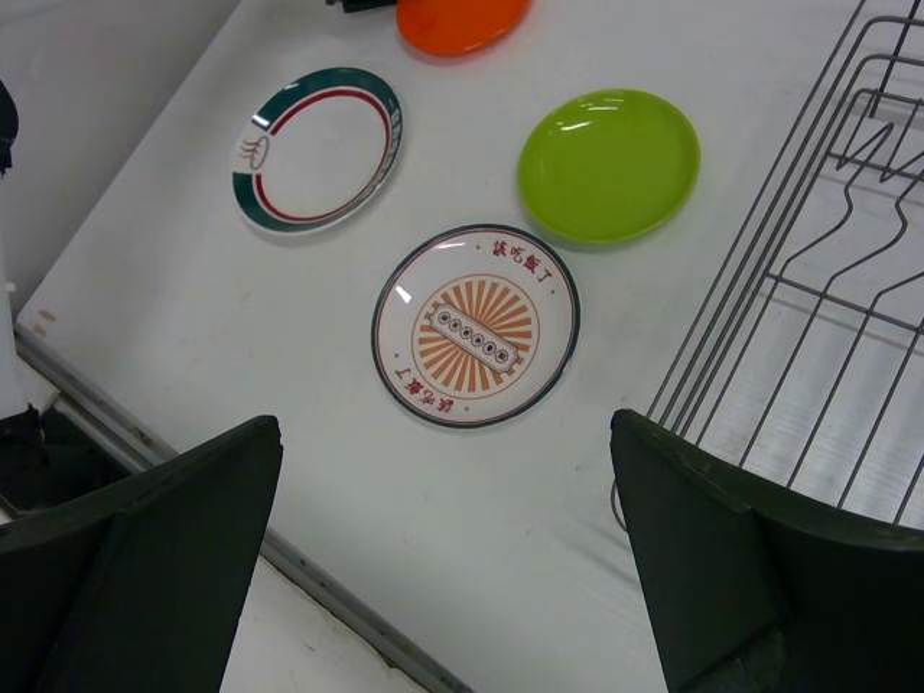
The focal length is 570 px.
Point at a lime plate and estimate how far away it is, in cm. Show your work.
Pixel: (608, 172)
Edges: (519, 166), (698, 166)
Size in pixels = 698 - 519 = 179 px
True size ≈ 15.1 cm
Depth = focal length * true size / size in pixels = 570 * 15.1 / 179 = 48.1 cm
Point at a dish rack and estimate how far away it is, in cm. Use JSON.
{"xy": [794, 381], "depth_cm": 40.3}
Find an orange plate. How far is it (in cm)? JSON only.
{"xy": [441, 28], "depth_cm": 59.7}
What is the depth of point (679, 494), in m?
0.101
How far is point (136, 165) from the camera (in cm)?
68.4
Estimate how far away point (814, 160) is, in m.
0.447
